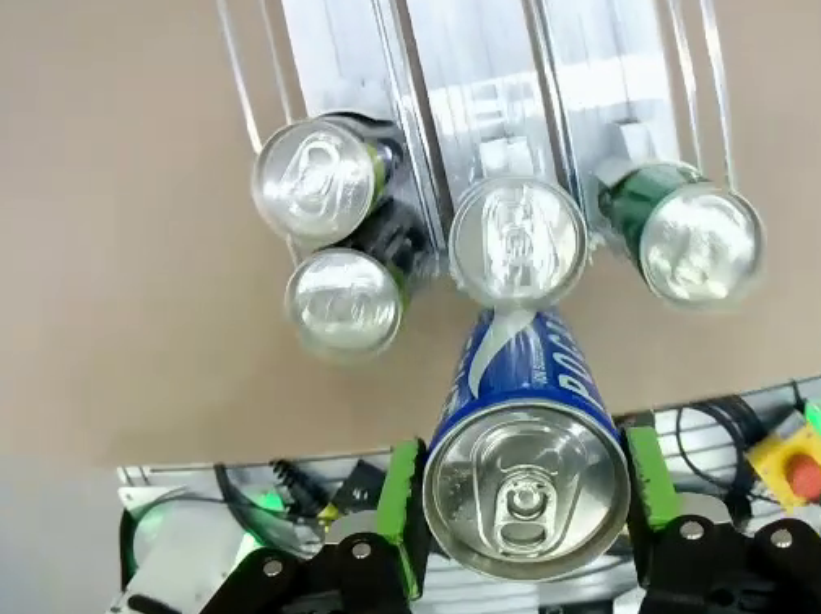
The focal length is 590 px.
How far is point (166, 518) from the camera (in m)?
0.609
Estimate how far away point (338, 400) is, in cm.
41.3
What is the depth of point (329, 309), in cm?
25.2
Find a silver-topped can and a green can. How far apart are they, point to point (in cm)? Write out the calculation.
Silver-topped can: at (517, 242), depth ≈ 21.3 cm
Green can: at (696, 239), depth ≈ 21.7 cm
Gap across the image ≈ 7.0 cm
Depth gap = 21.7 − 21.3 = 0.4 cm
Distance = √(gap across the image² + depth gap²) = √(7.0² + 0.4²) = 7.0 cm
